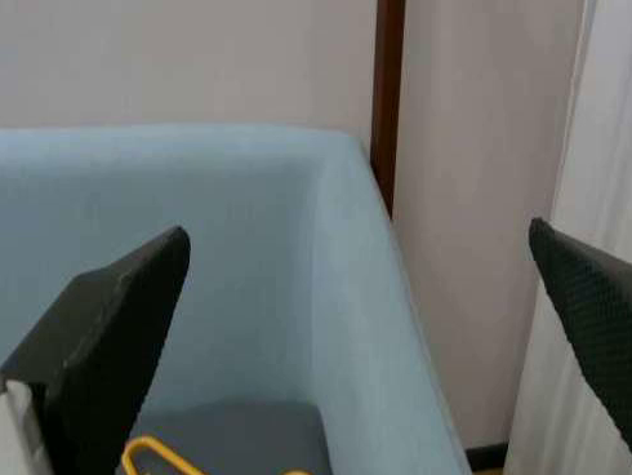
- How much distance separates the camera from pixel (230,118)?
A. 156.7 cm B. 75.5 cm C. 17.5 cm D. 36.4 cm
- B
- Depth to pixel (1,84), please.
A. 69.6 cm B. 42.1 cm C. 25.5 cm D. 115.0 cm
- A
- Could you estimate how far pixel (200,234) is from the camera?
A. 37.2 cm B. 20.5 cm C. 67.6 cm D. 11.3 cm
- C
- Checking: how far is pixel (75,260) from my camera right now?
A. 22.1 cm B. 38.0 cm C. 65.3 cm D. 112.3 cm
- C
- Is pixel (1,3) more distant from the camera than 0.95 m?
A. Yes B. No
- B
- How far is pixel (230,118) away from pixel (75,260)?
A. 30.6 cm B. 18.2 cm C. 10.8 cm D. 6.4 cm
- A
